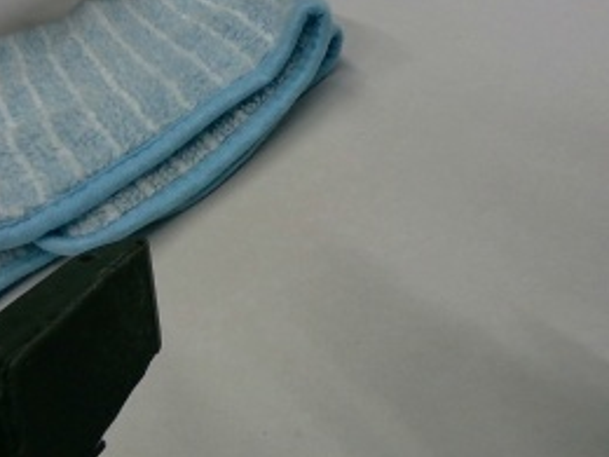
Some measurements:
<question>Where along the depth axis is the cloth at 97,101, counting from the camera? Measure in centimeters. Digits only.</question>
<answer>21</answer>
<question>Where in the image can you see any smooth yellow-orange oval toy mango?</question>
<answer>No smooth yellow-orange oval toy mango in this image</answer>
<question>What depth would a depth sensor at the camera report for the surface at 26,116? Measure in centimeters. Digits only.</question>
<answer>22</answer>
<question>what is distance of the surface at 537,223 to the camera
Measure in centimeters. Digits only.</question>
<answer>14</answer>
